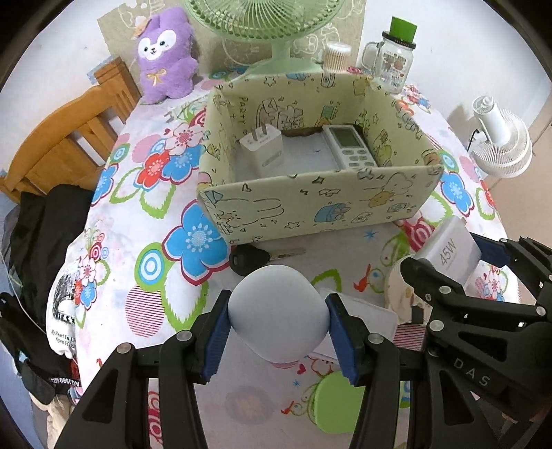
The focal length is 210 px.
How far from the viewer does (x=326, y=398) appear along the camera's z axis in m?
0.152

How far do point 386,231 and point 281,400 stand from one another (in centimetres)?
20.6

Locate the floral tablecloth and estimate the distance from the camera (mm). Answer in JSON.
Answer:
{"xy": [137, 193], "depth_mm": 244}

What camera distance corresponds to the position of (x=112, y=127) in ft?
1.370

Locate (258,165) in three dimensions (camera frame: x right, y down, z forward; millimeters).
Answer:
(-21, -79, 214)

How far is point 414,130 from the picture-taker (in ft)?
0.492

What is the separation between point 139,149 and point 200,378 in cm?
36.5

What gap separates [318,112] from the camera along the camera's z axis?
222 mm

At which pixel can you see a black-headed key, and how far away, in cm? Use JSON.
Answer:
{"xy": [249, 257], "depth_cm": 20.4}

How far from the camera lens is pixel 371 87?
0.608 ft

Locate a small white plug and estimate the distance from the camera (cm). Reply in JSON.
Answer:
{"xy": [262, 148], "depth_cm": 19.6}

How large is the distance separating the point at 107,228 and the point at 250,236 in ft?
0.718

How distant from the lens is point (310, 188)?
0.130 metres

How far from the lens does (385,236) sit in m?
0.212

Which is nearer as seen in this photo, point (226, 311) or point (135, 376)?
point (135, 376)

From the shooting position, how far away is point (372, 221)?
197mm

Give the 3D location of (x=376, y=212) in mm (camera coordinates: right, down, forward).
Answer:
(90, -26, 178)

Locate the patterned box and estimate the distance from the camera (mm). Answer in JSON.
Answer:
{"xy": [310, 207], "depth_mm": 152}

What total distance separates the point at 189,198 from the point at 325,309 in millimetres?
204

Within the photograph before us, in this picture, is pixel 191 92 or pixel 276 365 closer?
pixel 276 365

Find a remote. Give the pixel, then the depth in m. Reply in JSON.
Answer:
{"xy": [348, 145], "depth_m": 0.224}

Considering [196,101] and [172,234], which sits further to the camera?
[196,101]
